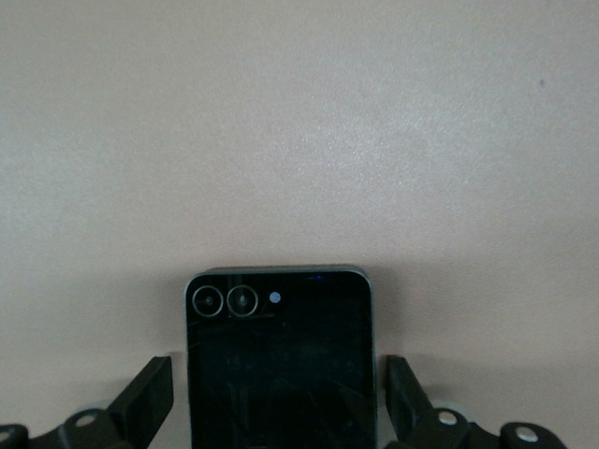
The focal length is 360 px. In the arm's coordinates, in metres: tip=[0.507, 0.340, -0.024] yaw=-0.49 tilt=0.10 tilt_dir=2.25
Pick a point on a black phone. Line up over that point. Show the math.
Black phone: at (282, 353)
Going straight down, the gripper lands at: (279, 365)
Error right in the image ≈ 0.006 m
Error up in the image ≈ 0.018 m
Image right, in the arm's axes = (cos(yaw), sin(yaw)) = (cos(-0.49), sin(-0.49)) = (0.882, -0.471)
Image up, in the arm's axes = (-sin(yaw), cos(yaw)) = (0.471, 0.882)
Move = error right × image right + error up × image up = 0.006 × (0.882, -0.471) + 0.018 × (0.471, 0.882) = (0.014, 0.013) m
Target = tip + move = (0.507, 0.340) + (0.014, 0.013) = (0.521, 0.353) m
Length of the move = √(0.014² + 0.013²) = 0.019 m
Lined up before moving (within 0.02 m)? 0.019 < 0.02, so yes
